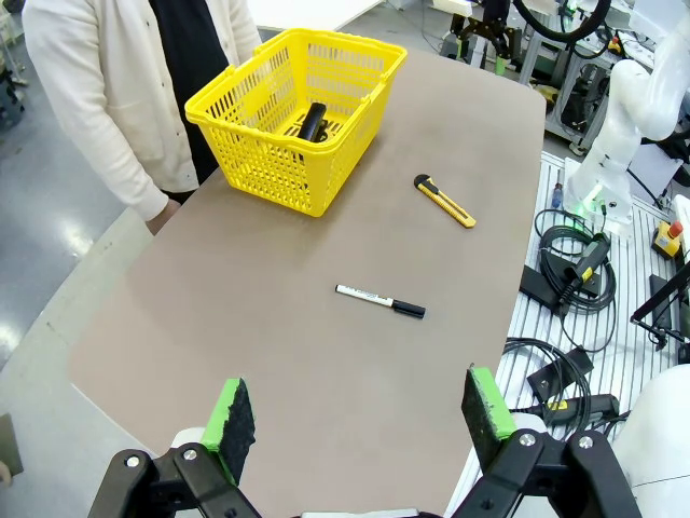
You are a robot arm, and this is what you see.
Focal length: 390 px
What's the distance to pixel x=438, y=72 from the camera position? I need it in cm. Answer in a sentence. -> The estimated depth of pixel x=438, y=72 from the camera is 97.0 centimetres.
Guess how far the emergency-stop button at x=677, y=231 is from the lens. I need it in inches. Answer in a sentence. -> The emergency-stop button at x=677, y=231 is at a depth of 30.4 inches.
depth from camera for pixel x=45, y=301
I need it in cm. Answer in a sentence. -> The distance between the lens and pixel x=45, y=301 is 152.6 centimetres.
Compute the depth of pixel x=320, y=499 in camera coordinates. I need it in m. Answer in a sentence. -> The z-distance from the camera to pixel x=320, y=499 is 0.419 metres.
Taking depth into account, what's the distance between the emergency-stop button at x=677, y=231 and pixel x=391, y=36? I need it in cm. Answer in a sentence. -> The Euclidean distance from the emergency-stop button at x=677, y=231 to pixel x=391, y=36 measures 303.4 centimetres.
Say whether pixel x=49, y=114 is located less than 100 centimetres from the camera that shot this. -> No
